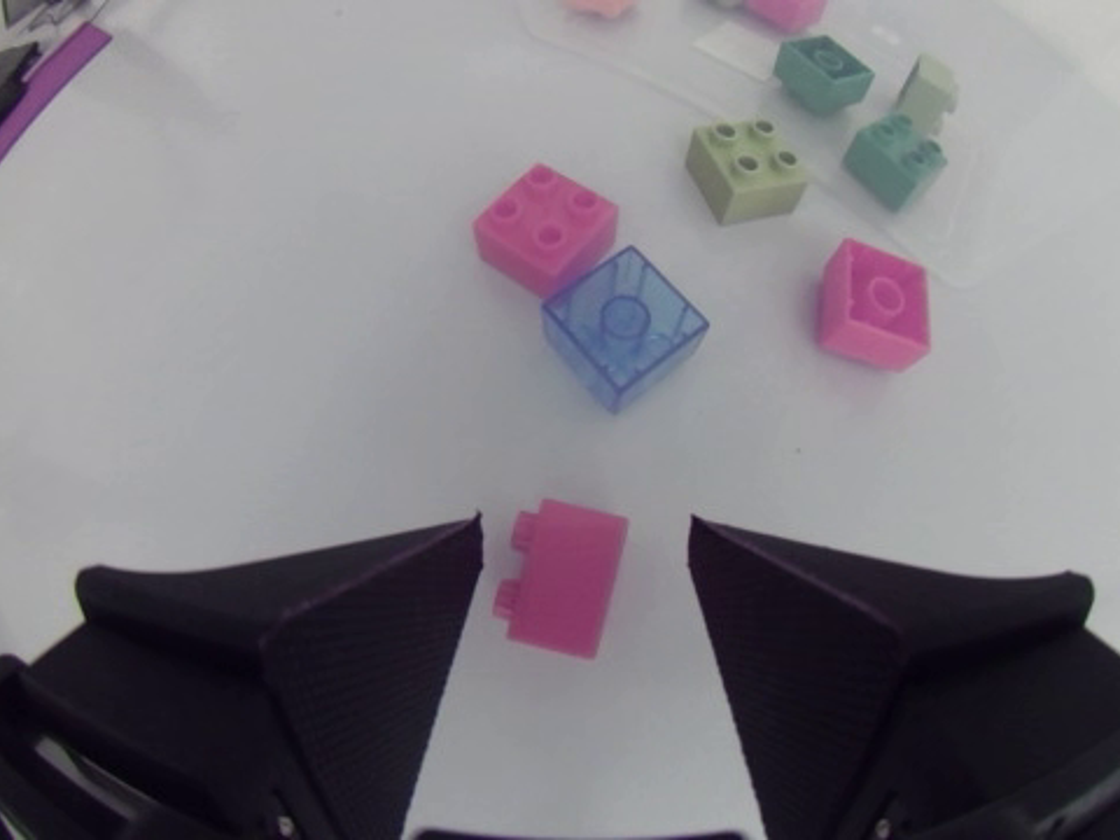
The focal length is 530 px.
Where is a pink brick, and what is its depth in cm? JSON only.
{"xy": [544, 232], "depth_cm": 14.5}
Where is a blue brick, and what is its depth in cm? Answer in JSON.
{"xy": [621, 325], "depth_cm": 13.6}
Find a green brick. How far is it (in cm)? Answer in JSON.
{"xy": [745, 171], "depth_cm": 15.4}
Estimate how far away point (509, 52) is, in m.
0.205
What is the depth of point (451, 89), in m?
0.195
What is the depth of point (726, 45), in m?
0.212
